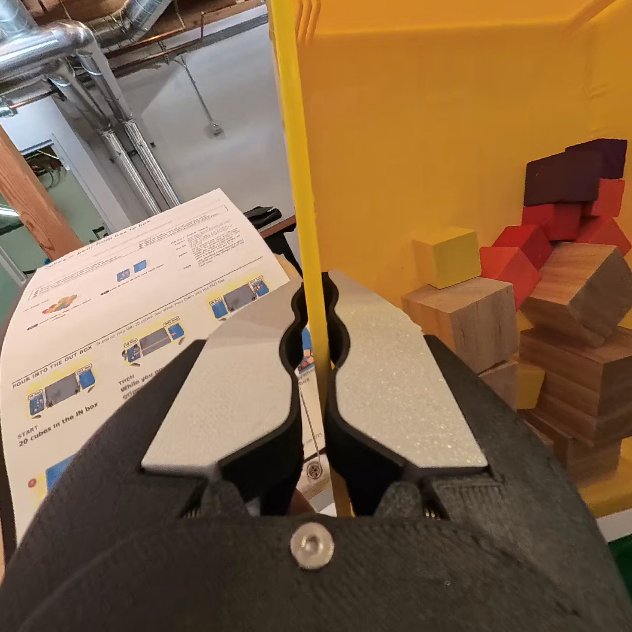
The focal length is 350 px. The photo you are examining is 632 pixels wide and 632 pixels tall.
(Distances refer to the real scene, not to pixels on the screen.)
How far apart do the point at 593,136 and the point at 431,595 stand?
0.251 meters

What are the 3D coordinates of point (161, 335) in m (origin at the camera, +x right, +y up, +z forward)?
(-0.147, -0.017, 0.329)

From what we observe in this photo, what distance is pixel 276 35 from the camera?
0.087 meters

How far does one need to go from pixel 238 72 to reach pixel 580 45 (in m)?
4.820

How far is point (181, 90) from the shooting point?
3.845 meters

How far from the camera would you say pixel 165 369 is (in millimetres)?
84

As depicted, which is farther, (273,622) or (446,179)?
(446,179)

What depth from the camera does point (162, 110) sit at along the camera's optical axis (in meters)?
3.824

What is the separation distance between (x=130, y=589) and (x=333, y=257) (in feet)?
0.519

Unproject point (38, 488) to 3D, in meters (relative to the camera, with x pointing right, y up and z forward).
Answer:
(-0.221, -0.136, 0.278)

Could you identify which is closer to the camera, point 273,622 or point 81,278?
point 273,622

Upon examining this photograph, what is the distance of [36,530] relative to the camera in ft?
0.181

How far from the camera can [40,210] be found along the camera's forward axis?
2117 mm

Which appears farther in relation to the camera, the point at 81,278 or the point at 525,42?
the point at 81,278

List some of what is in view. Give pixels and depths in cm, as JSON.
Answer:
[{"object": "instruction sheet", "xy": [117, 317], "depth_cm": 34.7}, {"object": "yellow box", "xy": [460, 95], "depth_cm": 18.0}]

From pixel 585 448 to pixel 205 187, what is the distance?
4519 millimetres

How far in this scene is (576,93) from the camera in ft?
0.623

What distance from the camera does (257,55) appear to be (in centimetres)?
401.6
